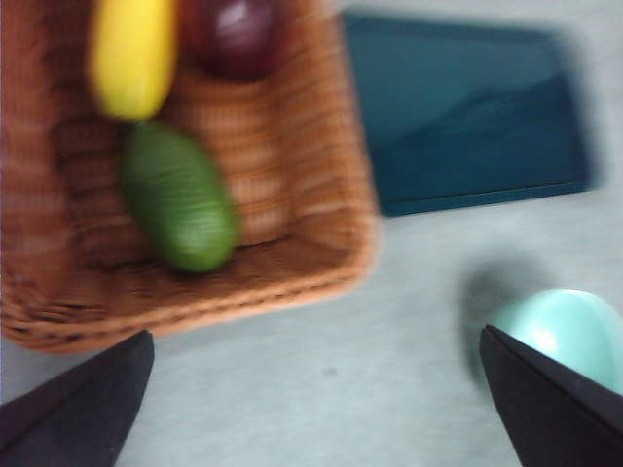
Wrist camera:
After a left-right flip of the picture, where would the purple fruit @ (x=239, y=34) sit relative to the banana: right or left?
left

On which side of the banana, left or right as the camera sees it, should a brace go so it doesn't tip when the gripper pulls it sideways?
right

